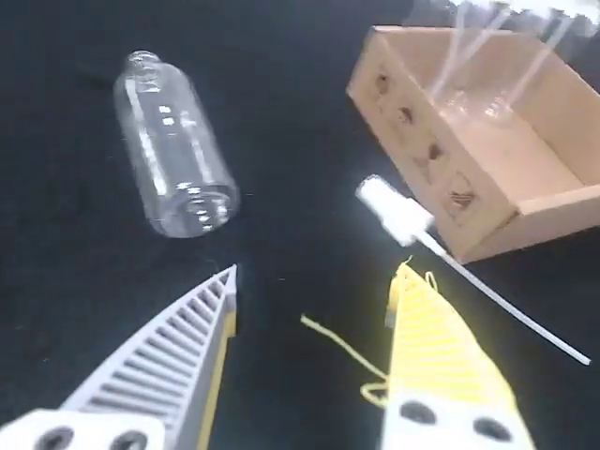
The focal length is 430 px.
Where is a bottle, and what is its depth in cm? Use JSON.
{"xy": [188, 189], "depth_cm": 19.3}
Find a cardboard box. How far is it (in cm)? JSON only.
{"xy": [517, 205], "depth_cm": 20.3}
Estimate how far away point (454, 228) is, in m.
0.240
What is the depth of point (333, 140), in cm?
28.7
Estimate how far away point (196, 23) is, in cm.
33.1
